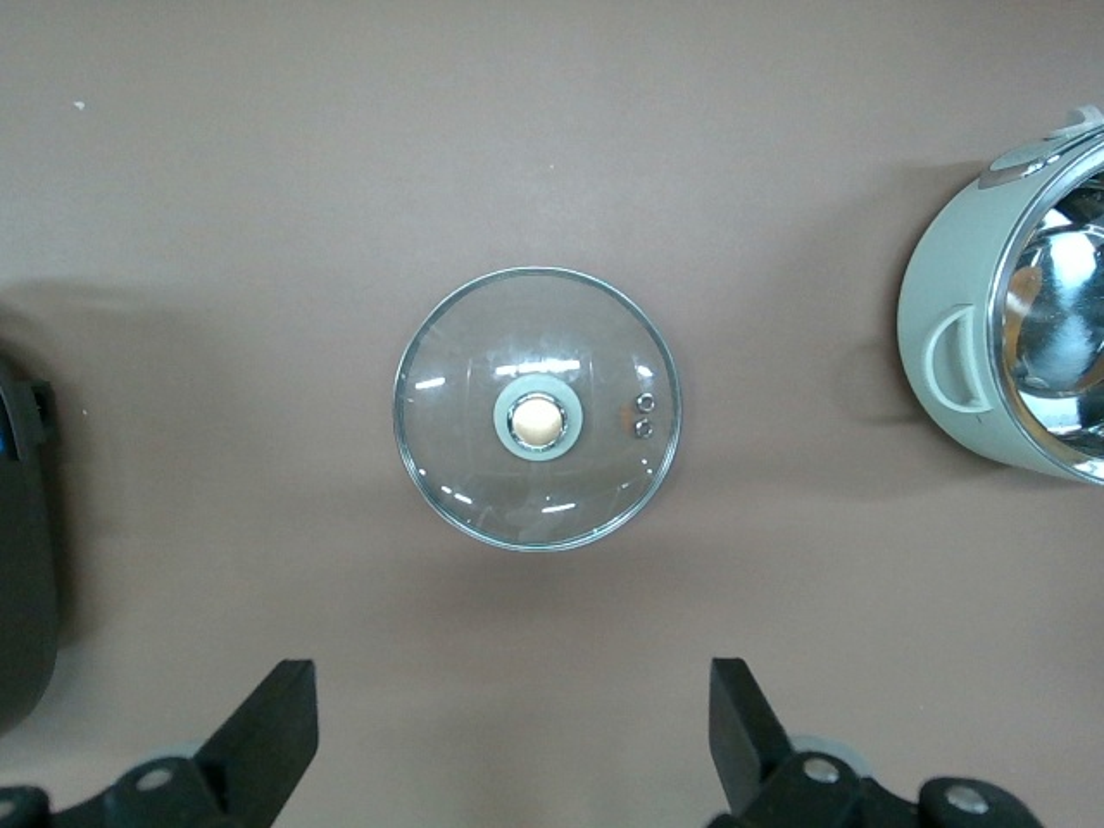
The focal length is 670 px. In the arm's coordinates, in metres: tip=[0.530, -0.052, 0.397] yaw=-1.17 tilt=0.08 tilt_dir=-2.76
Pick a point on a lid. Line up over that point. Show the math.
Lid: pixel (537, 407)
Where the gripper would land: (544, 422)
Error right in the image ≈ -0.005 m
Error up in the image ≈ 0.011 m
Image right, in the arm's axes = (cos(yaw), sin(yaw)) = (cos(-1.17), sin(-1.17)) = (0.390, -0.921)
Image up, in the arm's axes = (-sin(yaw), cos(yaw)) = (0.921, 0.390)
Move = error right · image right + error up · image up = -0.005 · (0.390, -0.921) + 0.011 · (0.921, 0.390) = (0.008, 0.009) m
Target = tip + move = (0.530, -0.052) + (0.008, 0.009) = (0.538, -0.043) m
Distance to move = √(0.008² + 0.009²) = 0.012 m
Already lined up (within 0.02 m)? 0.012 < 0.02, so yes
